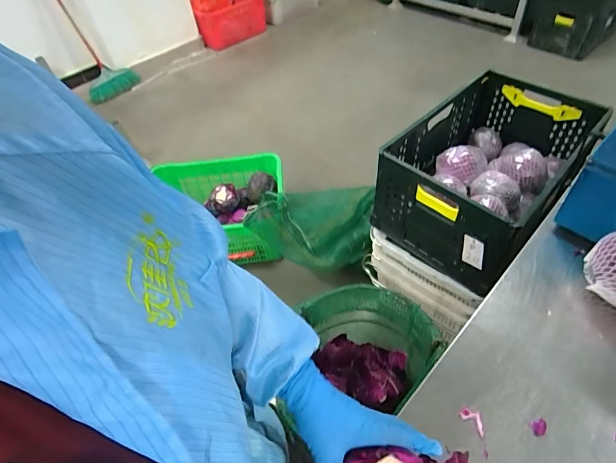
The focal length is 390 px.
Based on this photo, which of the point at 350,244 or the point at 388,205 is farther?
the point at 350,244

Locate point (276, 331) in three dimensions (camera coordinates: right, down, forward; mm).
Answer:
(-36, 113, 450)

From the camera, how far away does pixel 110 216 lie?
9.59 inches

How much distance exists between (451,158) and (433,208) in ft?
0.791

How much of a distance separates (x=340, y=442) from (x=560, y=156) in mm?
1280

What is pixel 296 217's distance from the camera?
4.974 ft

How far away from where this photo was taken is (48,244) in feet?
0.678

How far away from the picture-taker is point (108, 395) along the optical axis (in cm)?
18.6

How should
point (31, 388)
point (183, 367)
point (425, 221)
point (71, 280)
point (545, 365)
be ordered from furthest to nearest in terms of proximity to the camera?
point (425, 221)
point (545, 365)
point (183, 367)
point (71, 280)
point (31, 388)

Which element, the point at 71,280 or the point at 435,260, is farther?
the point at 435,260

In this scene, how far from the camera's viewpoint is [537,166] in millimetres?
1107

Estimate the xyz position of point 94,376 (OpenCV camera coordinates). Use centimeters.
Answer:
(-9.8, 6.7, 18.6)

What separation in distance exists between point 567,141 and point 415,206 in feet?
2.081

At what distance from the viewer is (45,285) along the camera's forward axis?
192mm

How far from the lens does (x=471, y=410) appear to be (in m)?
0.559

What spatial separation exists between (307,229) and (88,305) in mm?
1319

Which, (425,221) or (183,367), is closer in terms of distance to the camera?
(183,367)

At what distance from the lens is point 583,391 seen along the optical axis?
575 mm

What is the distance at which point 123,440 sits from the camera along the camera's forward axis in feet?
0.614

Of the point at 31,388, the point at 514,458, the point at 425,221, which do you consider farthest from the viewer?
the point at 425,221

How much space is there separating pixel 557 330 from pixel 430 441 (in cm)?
34.1

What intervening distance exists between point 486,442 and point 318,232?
105.4 cm

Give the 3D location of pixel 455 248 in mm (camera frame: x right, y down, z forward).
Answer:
(389, 45, 1007)
